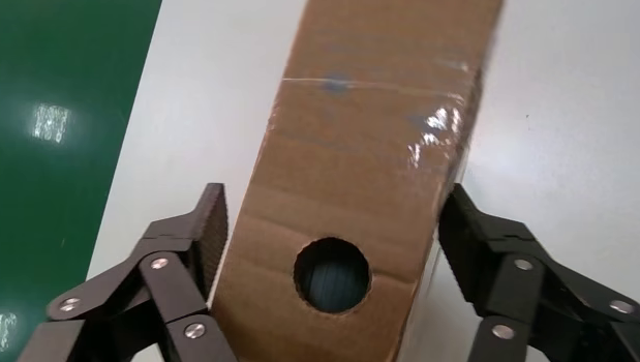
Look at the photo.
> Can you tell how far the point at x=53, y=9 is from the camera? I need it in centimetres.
41.5 cm or so.
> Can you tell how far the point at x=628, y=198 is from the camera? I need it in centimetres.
31.9 cm or so.
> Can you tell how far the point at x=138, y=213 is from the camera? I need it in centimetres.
38.0 cm or so.
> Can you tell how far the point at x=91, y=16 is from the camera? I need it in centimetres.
40.8 cm or so.
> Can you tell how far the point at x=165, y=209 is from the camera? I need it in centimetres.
37.8 cm or so.
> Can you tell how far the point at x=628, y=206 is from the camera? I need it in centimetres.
31.8 cm or so.
